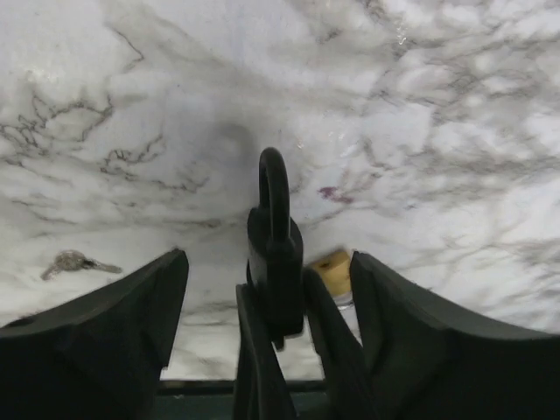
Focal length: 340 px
Prompt: For the tiny silver-grey metal key to end up at the black padlock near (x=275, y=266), does it shift right or left? Return JSON.
Response: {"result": "right"}

Prompt: Is the black padlock too wide to grasp if the fingers open to 2 inches? Return JSON.
Response: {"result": false}

